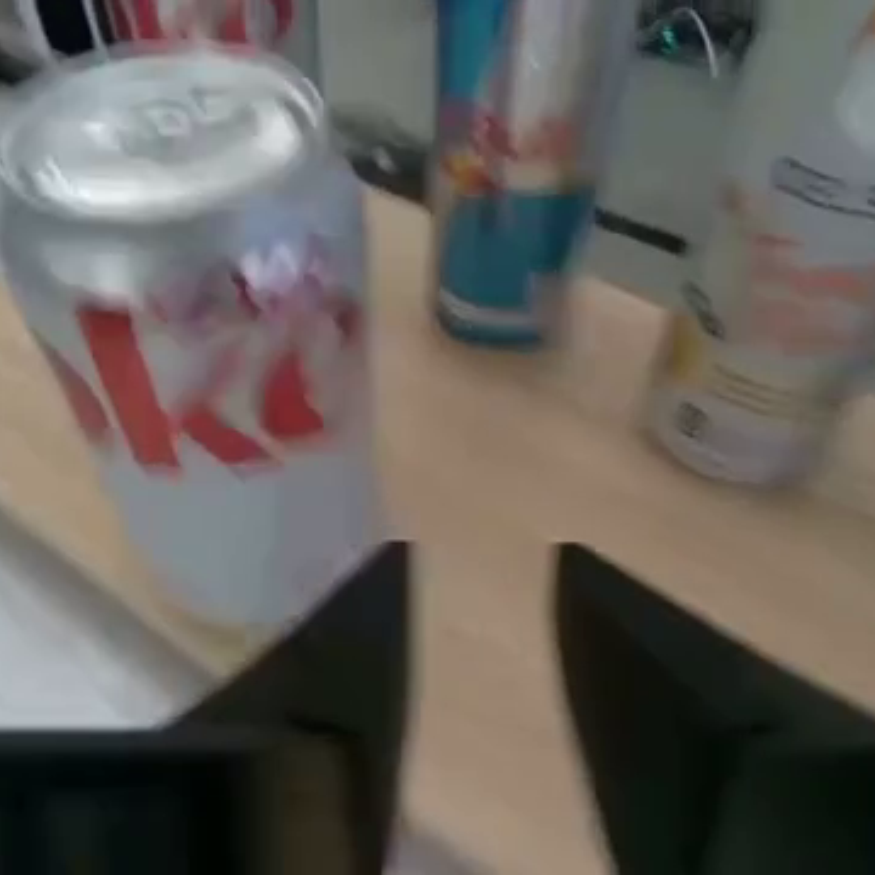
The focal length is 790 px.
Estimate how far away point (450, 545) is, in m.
0.23
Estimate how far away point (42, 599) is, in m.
0.27
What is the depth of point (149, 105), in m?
0.14
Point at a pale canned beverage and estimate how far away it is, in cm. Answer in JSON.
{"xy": [183, 195], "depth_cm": 12.5}
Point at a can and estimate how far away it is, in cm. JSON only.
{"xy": [533, 52], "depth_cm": 19.3}
